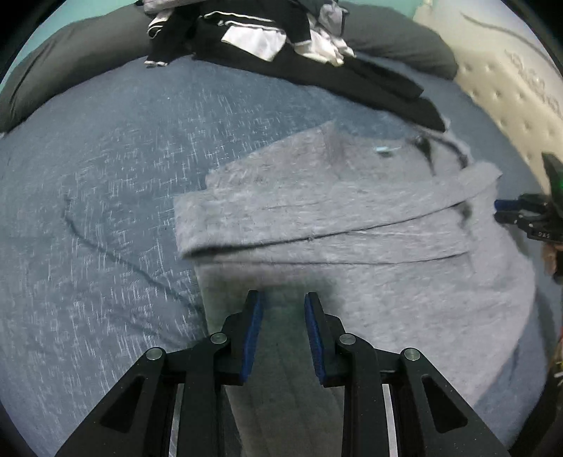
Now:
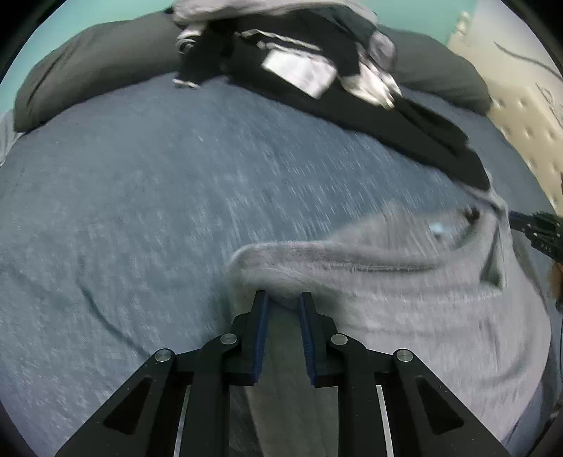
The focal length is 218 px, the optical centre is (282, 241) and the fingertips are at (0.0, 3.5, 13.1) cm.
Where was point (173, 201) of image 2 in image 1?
[145, 141]
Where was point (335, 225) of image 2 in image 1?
[276, 140]
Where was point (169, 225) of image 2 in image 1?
[141, 156]
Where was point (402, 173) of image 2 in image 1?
[348, 113]
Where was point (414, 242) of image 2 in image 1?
[356, 155]
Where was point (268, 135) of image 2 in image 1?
[225, 90]
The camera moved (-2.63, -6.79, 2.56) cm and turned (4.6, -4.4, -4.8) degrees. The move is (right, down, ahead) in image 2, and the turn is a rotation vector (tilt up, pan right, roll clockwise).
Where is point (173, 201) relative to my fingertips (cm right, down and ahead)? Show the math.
Match in image 1: (145, 141)
Lens distortion: too large to triangulate
Estimated depth ≈ 17.7 cm
Right of the camera ≈ -9.9 cm
Down from the camera ≈ -3.7 cm
Offset = (right, down, depth) - fingertips = (-9.9, -3.7, 17.7) - (0.0, 3.5, 13.1) = (-9.9, -7.2, 4.6) cm
Between the fingers? no
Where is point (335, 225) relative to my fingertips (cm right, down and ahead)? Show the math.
Match in image 1: (276, 140)
Lens distortion: too large to triangulate
Estimated depth ≈ 18.8 cm
Right of the camera = (x - centre x) × depth / focal length = (335 - 282) × 18.8 / 218 = 4.6 cm
Down from the camera = (y - centre y) × depth / focal length = (225 - 241) × 18.8 / 218 = -1.4 cm
Offset = (right, down, depth) - fingertips = (4.6, -1.4, 18.8) - (0.0, 3.5, 13.1) = (4.6, -4.9, 5.7) cm
Between the fingers? no
